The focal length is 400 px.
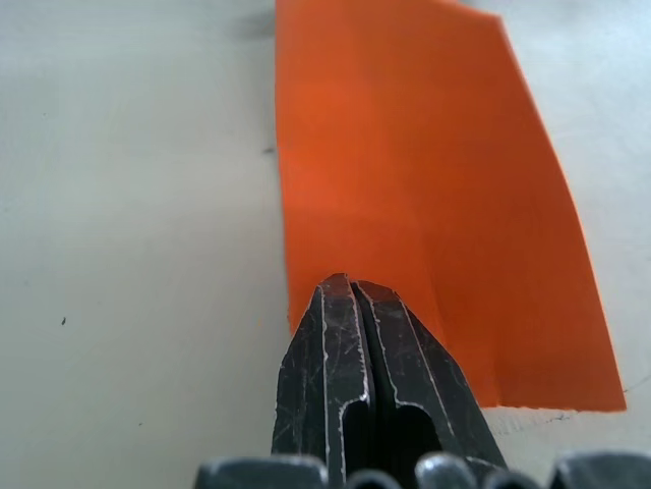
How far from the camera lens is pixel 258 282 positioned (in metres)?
0.11

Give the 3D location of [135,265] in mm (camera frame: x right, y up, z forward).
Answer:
(-54, -7, 112)

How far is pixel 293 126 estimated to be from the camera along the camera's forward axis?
0.412ft

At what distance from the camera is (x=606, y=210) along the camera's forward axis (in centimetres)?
11.6

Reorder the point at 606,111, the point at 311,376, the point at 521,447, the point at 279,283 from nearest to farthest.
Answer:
the point at 311,376
the point at 521,447
the point at 279,283
the point at 606,111

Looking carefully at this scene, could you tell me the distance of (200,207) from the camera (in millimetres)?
119

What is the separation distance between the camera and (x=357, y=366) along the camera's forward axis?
62 millimetres

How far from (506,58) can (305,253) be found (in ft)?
0.32

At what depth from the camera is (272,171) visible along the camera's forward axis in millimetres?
122

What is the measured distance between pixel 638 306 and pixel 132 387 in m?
0.13

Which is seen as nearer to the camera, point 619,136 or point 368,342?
point 368,342

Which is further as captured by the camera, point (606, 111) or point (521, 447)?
point (606, 111)

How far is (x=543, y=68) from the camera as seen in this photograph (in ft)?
0.45

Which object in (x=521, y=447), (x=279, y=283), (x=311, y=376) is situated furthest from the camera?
(x=279, y=283)

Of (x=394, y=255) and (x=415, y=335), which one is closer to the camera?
(x=415, y=335)

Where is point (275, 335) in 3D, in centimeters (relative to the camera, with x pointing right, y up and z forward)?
(-1.3, -2.4, 10.3)

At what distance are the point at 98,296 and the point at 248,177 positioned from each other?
54 millimetres

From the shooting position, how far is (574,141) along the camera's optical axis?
0.13 meters

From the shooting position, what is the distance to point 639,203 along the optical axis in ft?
0.39

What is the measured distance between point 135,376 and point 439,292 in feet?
0.27

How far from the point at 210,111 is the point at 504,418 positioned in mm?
123

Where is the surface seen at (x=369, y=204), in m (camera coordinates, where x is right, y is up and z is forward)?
(0.013, 0.011, 0.116)

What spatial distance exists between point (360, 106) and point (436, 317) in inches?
2.75
